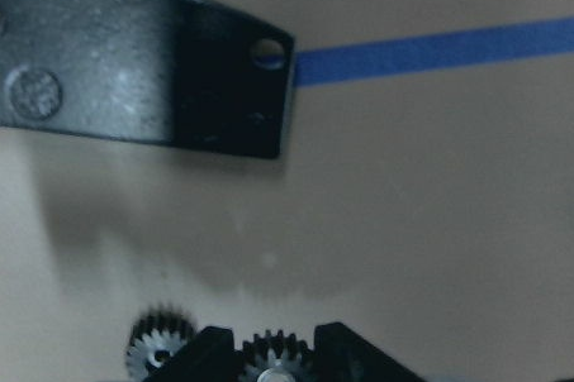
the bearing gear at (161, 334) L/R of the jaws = left
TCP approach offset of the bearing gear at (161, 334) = 0.013 m
